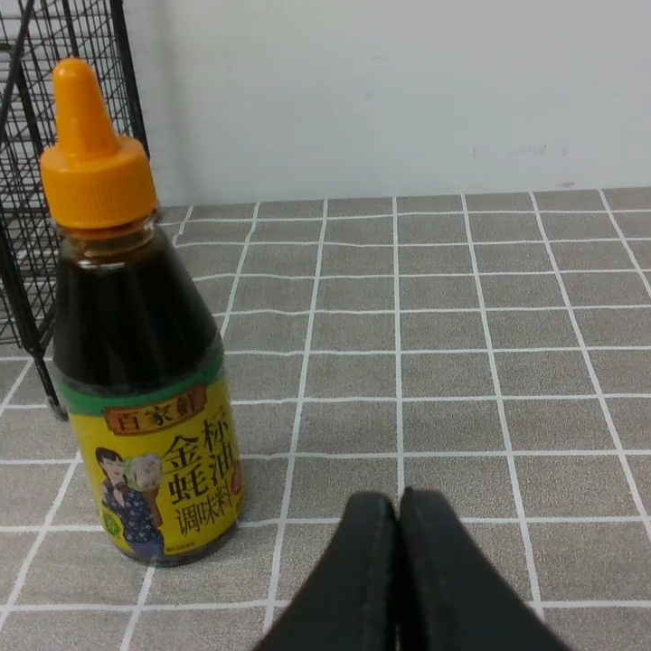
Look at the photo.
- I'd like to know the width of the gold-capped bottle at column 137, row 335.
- 5cm
